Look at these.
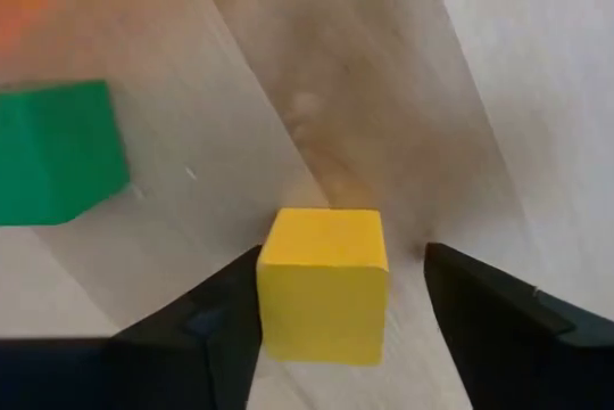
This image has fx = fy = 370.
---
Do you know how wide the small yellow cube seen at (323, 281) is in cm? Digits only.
3.0
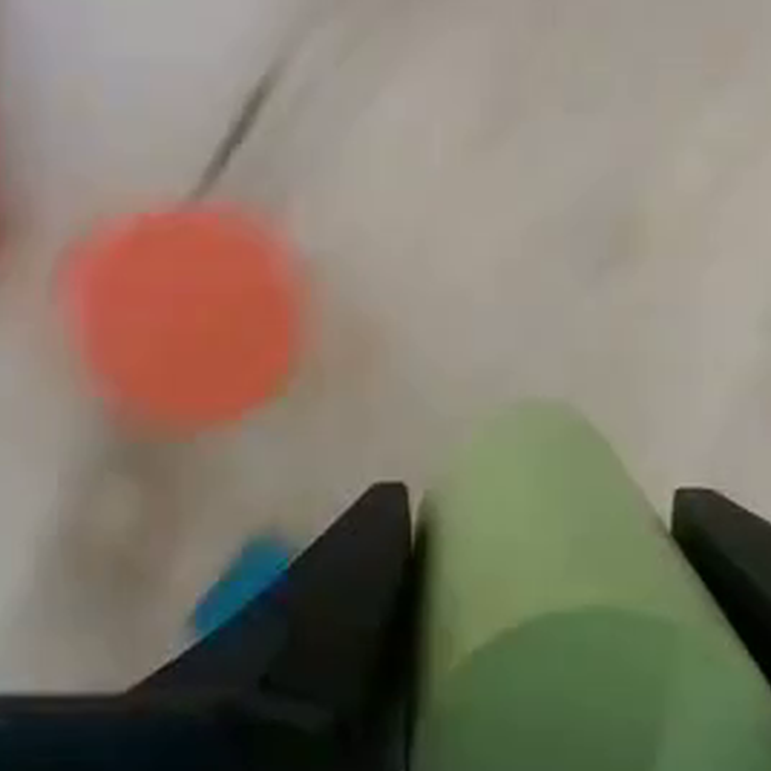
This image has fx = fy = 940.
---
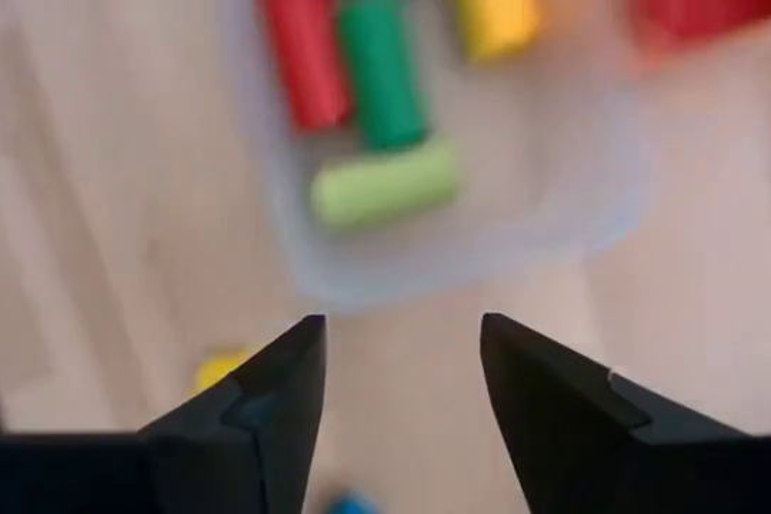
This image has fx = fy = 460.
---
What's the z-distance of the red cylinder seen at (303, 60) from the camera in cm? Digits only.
18.9
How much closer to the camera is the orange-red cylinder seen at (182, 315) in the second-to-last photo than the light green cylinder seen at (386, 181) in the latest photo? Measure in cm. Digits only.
7.5
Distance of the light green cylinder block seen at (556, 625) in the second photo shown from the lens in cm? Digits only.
6.5
